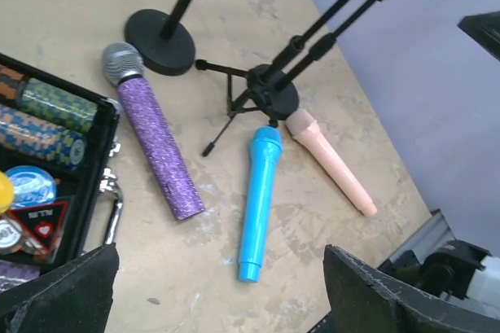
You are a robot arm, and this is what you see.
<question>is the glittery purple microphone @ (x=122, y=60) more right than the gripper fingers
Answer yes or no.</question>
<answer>No.</answer>
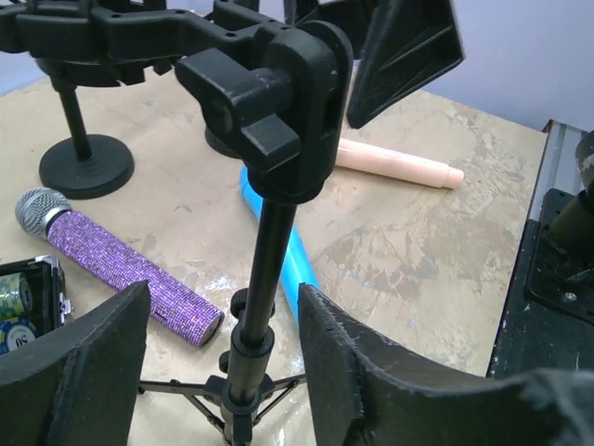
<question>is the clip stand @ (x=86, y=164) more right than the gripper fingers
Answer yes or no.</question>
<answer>No.</answer>
